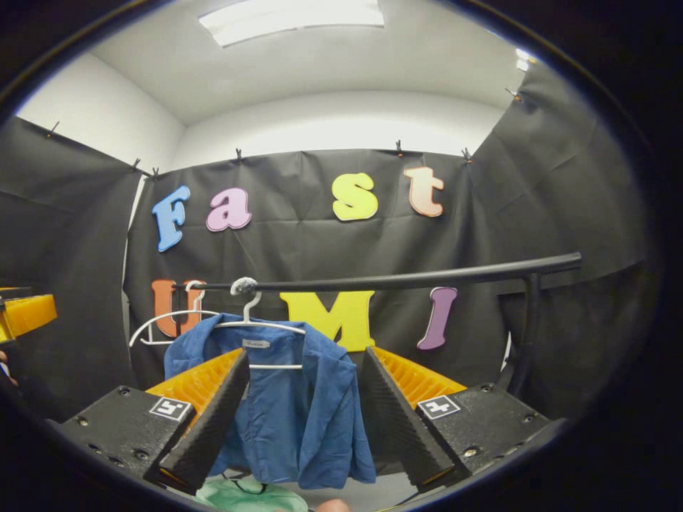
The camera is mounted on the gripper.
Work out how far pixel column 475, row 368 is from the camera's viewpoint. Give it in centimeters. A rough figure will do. 77
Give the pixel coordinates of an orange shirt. Not in this picture
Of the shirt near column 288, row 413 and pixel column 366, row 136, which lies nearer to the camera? shirt near column 288, row 413
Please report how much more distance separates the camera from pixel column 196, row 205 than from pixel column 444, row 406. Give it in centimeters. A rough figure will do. 85
